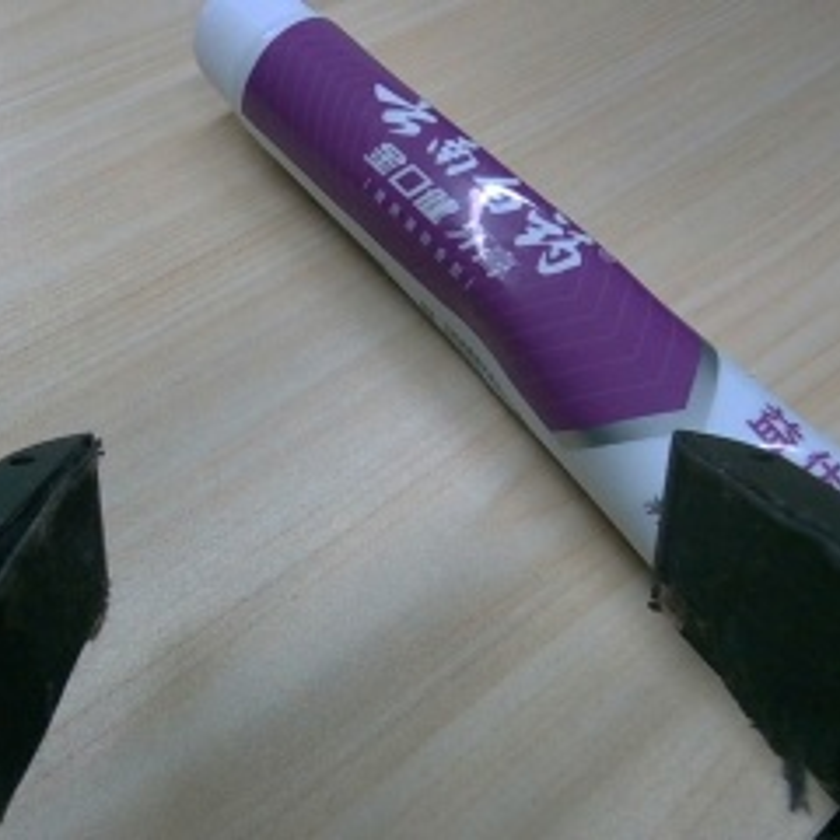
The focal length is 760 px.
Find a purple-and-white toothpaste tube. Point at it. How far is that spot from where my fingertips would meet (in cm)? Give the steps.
Where the fingertips would meet: at (387, 470), depth: about 11.4 cm
Purple-and-white toothpaste tube: at (488, 246), depth: about 13.6 cm
Forward = object depth - fingertip depth = 13.6 - 11.4 = 2.2 cm
Right of the fingertips: about 2.0 cm
Down from the fingertips: about -3.9 cm
Total distance = sqrt(forward^2 + right^2 + down^2) = sqrt(2.2^2 + 2.0^2 + (-3.9)^2) = 4.9 cm
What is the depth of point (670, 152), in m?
0.192
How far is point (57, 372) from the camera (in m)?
0.152
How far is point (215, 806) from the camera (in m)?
0.114
